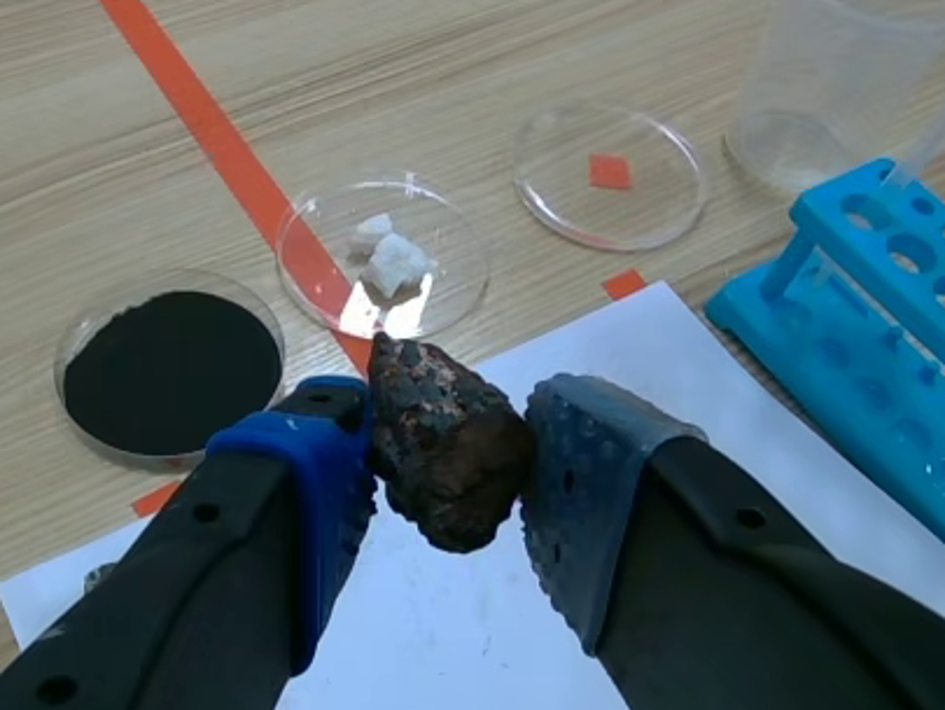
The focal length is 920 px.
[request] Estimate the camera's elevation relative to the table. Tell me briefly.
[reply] It's 29.8 cm up.
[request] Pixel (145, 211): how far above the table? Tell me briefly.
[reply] It's 0.0 cm up.
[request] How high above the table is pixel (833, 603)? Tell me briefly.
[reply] It's 21.9 cm up.
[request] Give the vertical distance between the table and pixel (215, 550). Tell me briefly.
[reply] Its height is 20.8 cm.
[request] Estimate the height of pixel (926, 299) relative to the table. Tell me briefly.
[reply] It's 7.2 cm up.
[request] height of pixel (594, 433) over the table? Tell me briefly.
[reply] Its height is 19.2 cm.
